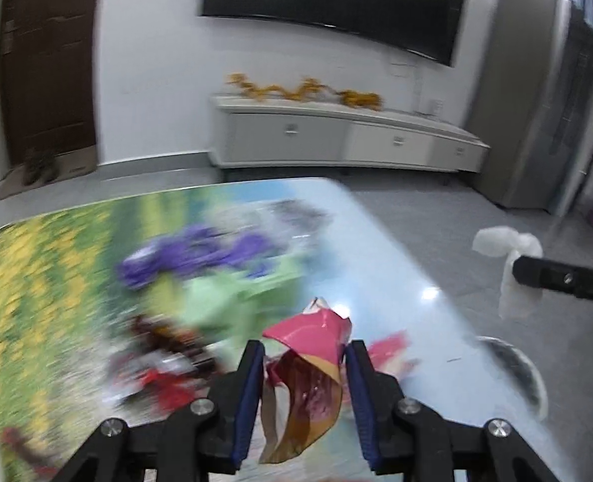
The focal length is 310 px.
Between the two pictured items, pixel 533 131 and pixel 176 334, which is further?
pixel 533 131

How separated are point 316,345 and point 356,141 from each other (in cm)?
154.7

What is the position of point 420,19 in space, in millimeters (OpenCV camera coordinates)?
(716, -1344, 1375)

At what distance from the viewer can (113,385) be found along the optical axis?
18.9 cm

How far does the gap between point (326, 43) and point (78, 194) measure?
4.961ft

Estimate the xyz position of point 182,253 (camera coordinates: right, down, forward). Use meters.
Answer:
(-0.106, 0.010, 0.272)

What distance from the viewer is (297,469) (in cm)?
16.3

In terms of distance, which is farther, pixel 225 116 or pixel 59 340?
pixel 225 116

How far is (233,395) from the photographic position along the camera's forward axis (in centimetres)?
8.3

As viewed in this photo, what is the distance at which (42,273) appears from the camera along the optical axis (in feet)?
0.861

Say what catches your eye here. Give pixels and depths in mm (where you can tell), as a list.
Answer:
- tissue (509, 255)
- printed table (35, 281)
- dark door (45, 50)
- purple wrapper (196, 255): 273 mm
- low white cabinet (341, 141): 1492 mm
- green bag (230, 300): 245 mm

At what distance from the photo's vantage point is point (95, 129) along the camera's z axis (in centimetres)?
169.5

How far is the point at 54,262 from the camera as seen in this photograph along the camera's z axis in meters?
0.280

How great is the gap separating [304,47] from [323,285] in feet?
4.984

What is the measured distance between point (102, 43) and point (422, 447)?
1.687 m

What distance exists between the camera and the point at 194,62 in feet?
4.142

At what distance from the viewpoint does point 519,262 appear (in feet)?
0.502

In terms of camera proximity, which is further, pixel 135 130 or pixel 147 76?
pixel 135 130
